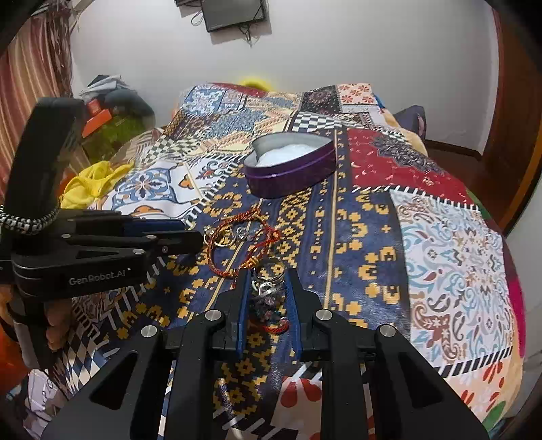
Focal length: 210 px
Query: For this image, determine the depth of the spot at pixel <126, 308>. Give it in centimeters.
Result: I'd say 12.0 centimeters.
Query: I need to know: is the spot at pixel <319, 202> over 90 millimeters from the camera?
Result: Yes.
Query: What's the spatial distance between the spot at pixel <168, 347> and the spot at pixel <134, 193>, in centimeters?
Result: 21.9 centimeters
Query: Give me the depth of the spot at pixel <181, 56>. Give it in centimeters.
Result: Depth: 106.4 centimeters.
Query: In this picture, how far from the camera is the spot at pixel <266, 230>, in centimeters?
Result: Roughly 17.2 centimeters from the viewpoint.
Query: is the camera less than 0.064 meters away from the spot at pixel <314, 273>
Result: No.
